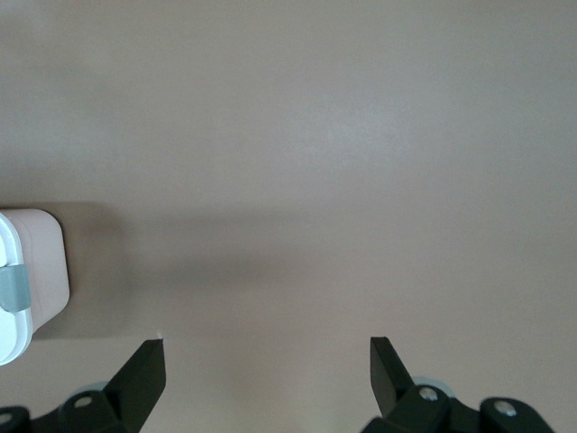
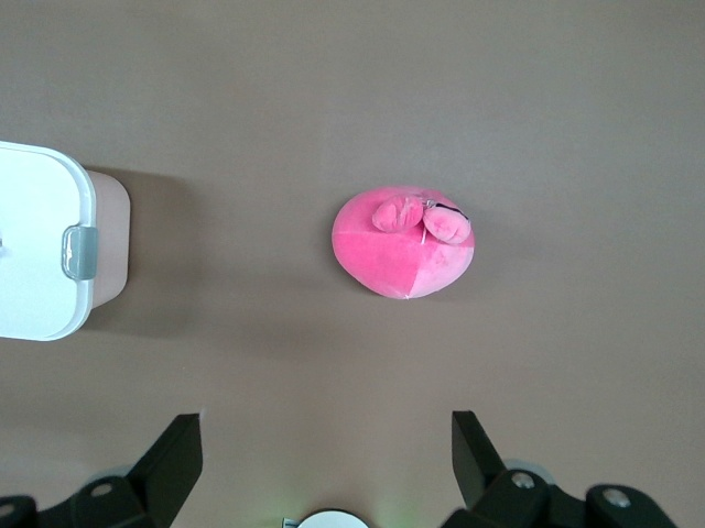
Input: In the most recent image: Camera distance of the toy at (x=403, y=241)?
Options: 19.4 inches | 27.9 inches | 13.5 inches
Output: 19.4 inches
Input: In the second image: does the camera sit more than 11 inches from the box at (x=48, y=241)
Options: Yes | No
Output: Yes
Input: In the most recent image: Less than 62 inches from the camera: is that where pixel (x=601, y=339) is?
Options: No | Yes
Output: Yes
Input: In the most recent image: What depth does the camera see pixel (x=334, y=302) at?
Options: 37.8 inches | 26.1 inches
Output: 26.1 inches
